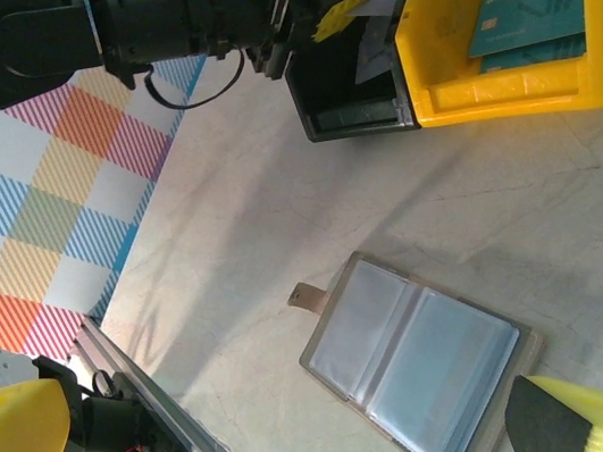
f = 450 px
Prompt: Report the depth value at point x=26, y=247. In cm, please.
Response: About 68.7cm.

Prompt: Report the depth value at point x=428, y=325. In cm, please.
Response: About 29.4cm.

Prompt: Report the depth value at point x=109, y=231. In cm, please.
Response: About 76.7cm.

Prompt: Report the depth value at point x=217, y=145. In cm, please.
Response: About 62.1cm.

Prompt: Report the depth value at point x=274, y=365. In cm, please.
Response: About 39.3cm.

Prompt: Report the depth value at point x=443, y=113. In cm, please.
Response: About 31.4cm.

